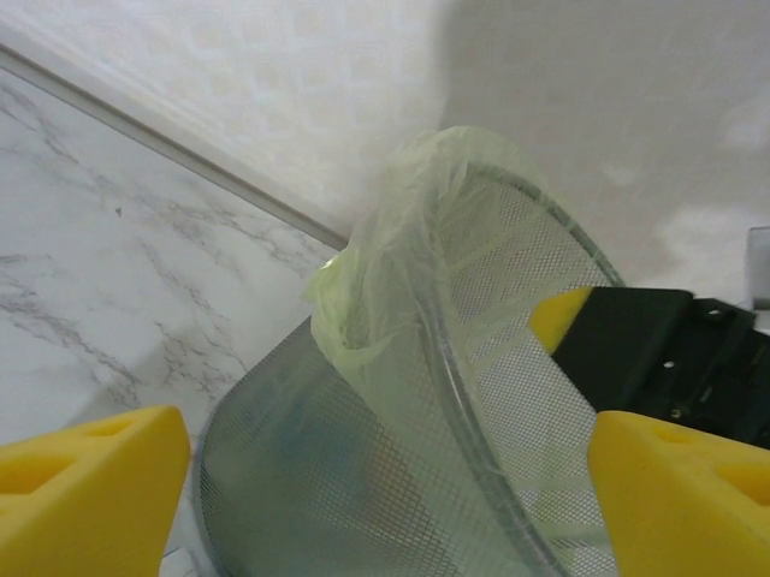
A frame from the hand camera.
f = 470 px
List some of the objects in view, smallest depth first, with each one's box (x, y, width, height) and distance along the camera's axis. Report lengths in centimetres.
translucent plastic bag: [307, 127, 314, 449]; 17.0 cm
mesh trash can: [196, 127, 425, 449]; 17.4 cm

